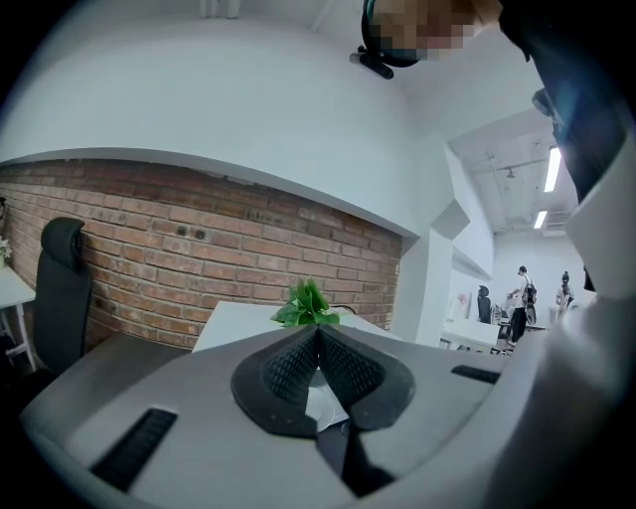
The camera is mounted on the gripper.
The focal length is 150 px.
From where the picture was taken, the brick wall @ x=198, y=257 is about 17 inches away.
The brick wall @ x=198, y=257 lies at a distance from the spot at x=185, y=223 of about 5 inches.
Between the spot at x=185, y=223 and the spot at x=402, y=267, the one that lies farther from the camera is the spot at x=402, y=267.
